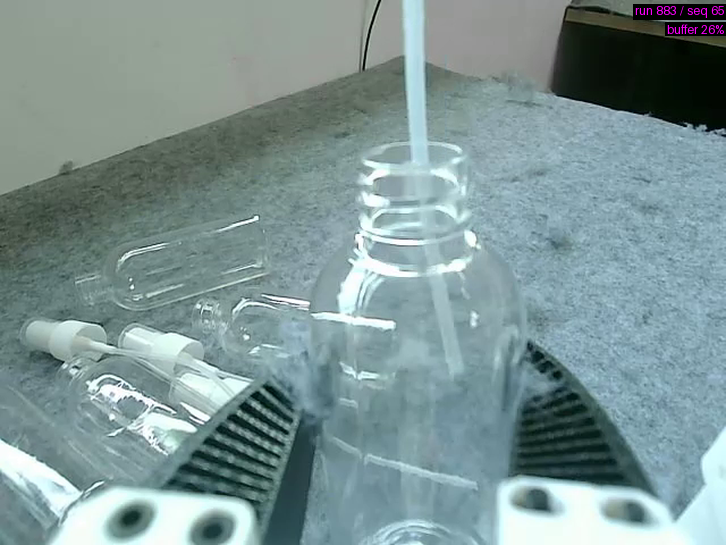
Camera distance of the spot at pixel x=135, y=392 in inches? 10.3 inches.
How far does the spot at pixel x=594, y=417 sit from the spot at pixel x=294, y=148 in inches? 17.3 inches.
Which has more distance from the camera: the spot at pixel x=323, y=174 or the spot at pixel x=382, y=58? The spot at pixel x=382, y=58.
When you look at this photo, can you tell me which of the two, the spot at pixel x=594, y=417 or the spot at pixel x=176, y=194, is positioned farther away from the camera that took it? The spot at pixel x=176, y=194.
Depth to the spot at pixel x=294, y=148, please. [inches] 19.4 inches.
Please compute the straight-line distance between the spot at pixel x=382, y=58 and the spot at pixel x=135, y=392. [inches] 22.9 inches.
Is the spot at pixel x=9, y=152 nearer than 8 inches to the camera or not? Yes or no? No.
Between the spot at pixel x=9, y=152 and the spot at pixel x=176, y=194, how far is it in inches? 5.4 inches.
